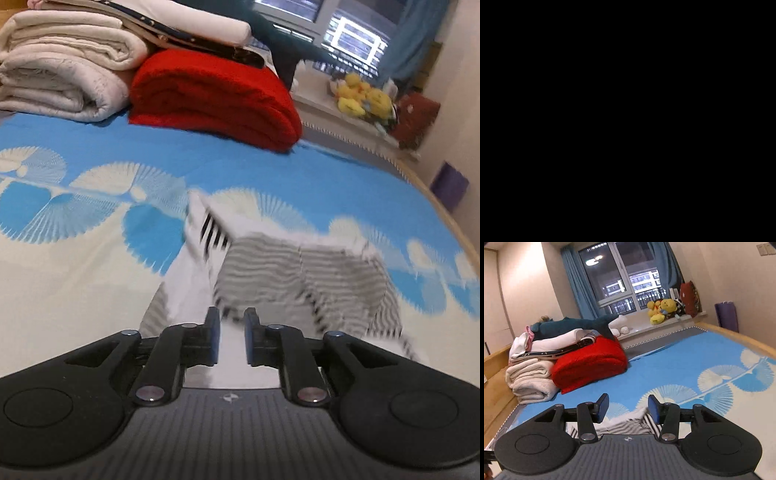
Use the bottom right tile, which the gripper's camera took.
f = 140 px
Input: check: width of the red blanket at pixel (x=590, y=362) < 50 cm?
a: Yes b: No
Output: a: Yes
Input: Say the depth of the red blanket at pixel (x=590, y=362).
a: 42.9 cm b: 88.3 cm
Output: b: 88.3 cm
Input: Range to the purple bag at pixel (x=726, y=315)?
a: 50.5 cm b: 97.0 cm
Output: b: 97.0 cm
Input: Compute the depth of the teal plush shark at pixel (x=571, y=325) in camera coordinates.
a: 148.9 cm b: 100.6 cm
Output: b: 100.6 cm
